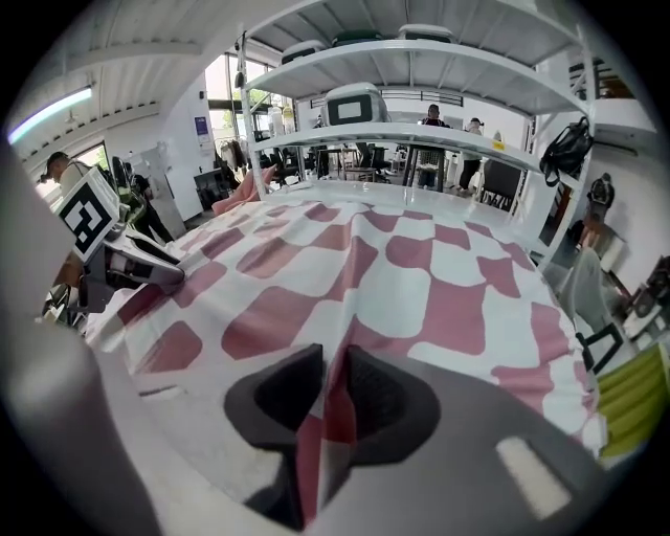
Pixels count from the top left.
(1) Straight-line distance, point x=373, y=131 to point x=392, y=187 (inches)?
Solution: Roughly 23.6 inches
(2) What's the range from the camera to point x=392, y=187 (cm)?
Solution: Roughly 112.0 centimeters
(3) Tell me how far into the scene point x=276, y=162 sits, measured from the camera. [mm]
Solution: Roughly 2246 millimeters
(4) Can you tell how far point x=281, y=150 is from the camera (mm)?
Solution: Roughly 2280 millimeters
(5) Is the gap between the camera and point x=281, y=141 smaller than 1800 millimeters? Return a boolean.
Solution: True
